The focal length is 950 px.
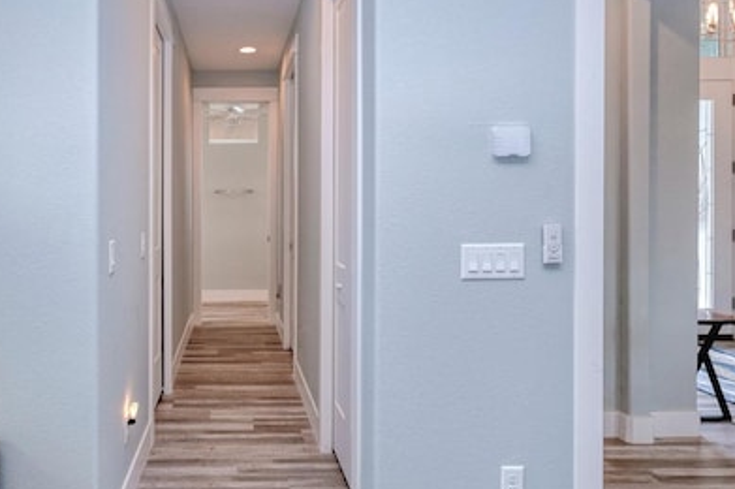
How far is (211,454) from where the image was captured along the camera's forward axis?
14.3ft

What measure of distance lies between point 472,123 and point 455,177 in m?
0.16

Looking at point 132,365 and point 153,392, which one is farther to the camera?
point 153,392

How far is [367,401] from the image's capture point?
2821 mm

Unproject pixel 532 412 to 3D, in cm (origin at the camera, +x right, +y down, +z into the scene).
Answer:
(48, 49, 274)

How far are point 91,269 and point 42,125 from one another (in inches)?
16.9

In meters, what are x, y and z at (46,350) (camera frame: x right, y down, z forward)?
(-0.92, 0.30, 2.69)

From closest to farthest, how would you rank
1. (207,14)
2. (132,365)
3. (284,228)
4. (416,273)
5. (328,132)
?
(416,273)
(132,365)
(328,132)
(207,14)
(284,228)

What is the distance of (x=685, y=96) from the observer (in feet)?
15.5

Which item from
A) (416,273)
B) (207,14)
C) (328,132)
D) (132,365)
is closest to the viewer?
(416,273)

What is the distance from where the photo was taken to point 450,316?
8.98ft

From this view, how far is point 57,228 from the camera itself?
2702 mm

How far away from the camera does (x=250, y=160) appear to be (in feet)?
40.0

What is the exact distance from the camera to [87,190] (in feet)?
8.91

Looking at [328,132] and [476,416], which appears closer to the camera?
[476,416]

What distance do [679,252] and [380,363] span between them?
2.54 m

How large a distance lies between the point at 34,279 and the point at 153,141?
2.38 meters

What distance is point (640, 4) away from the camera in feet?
15.3

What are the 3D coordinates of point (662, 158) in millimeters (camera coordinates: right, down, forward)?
(1460, -421, 4723)

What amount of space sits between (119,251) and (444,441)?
1326 mm

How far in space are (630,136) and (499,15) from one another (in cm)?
208

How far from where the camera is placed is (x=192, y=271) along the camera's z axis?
894 cm

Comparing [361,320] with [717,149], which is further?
[717,149]
